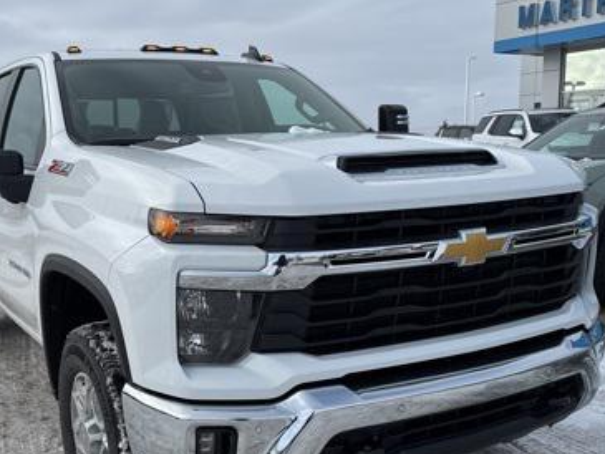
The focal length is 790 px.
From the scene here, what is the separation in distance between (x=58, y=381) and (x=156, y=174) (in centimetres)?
111

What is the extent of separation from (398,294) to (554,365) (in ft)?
2.44

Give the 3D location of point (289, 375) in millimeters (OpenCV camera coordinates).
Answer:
(-40, 448, 2373)

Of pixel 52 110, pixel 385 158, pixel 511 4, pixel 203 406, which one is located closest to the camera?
pixel 203 406

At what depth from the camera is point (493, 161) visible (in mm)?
3007

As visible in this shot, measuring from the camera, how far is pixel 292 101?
4348 mm

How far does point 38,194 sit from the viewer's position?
3.49 metres

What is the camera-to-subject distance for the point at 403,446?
2.57 metres

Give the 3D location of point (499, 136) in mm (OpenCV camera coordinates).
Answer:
(3703, -1686, 15178)

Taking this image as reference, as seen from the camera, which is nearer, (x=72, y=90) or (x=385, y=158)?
(x=385, y=158)

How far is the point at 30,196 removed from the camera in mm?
3585

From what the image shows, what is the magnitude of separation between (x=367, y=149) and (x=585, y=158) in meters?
4.99

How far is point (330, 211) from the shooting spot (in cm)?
242

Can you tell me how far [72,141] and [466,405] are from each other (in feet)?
6.52

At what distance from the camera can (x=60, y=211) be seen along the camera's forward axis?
3.21 meters

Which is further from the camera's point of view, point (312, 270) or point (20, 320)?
point (20, 320)

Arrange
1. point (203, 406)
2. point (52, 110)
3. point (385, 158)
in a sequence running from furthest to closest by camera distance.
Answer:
point (52, 110), point (385, 158), point (203, 406)

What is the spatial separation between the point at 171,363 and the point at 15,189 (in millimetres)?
1651

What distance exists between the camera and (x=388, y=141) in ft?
10.7

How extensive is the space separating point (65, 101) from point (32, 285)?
87 centimetres

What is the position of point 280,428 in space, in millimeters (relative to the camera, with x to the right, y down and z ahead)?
(-64, 599, 2327)

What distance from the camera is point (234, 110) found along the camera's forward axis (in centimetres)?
408

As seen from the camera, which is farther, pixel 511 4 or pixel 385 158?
pixel 511 4
